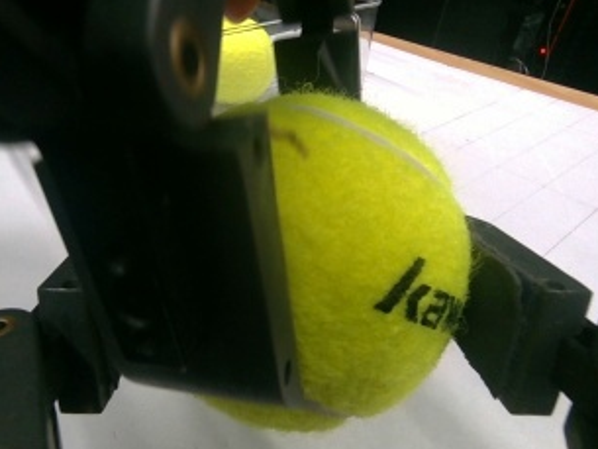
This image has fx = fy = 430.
Please tell me whether the surface at [53, 295] or the surface at [487, 34] is farther from the camera. The surface at [487, 34]
How far does the surface at [583, 75] lie from the point of view of this shot? No need to be exact. Around 150 centimetres
Is it the surface at [222, 422] or the surface at [597, 383] that's closer to the camera? The surface at [597, 383]
What's the z-distance of the surface at [536, 336] from the camera? No need to be exact. Around 7 centimetres
depth of the surface at [424, 438]
No need to be exact. Around 15 centimetres
